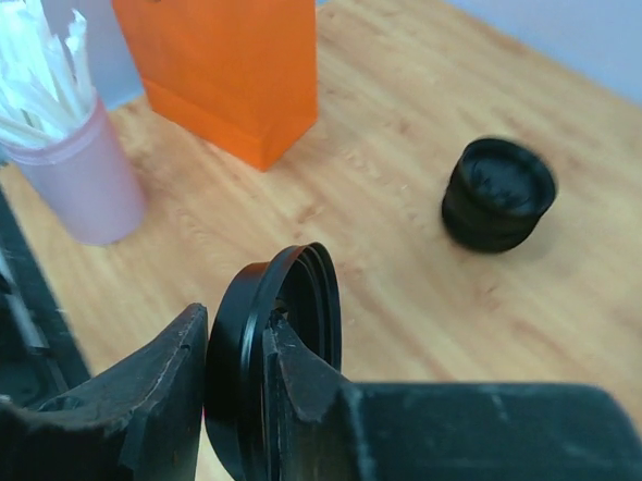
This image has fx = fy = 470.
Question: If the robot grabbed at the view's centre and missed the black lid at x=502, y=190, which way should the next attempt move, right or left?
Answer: Right

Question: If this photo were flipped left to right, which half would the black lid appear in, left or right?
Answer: Left

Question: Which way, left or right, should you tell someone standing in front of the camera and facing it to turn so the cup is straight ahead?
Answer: Right

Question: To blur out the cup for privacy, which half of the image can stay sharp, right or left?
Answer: Right

